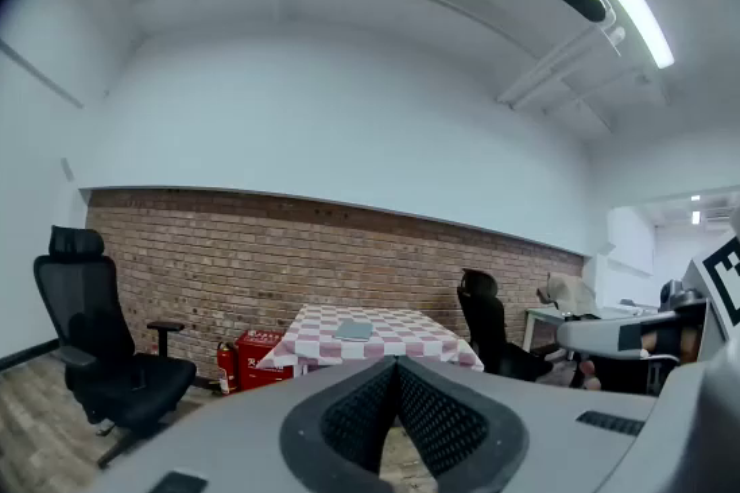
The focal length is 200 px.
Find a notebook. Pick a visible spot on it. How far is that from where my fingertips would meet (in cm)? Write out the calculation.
Where the fingertips would meet: at (407, 349), depth ≈ 11.0 cm
Notebook: at (351, 330), depth ≈ 88.2 cm
Forward = object depth − fingertip depth = 88.2 − 11.0 = 77.2 cm
Right of the fingertips ≈ -20.1 cm
Down from the fingertips ≈ 28.4 cm
Distance = √(forward² + right² + down²) = √(77.2² + (-20.1)² + 28.4²) = 84.7 cm
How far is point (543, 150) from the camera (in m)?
1.805
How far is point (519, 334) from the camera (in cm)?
181.3
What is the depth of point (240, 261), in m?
1.138
